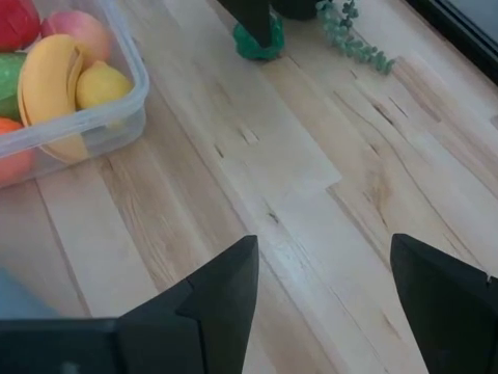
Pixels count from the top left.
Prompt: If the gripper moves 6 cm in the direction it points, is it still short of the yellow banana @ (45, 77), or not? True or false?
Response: true

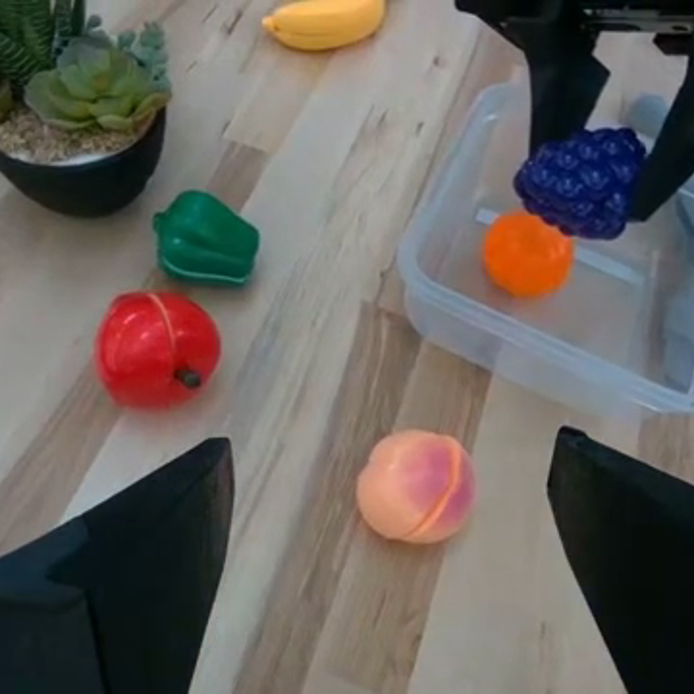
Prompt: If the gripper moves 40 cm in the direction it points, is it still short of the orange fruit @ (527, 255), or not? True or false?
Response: false

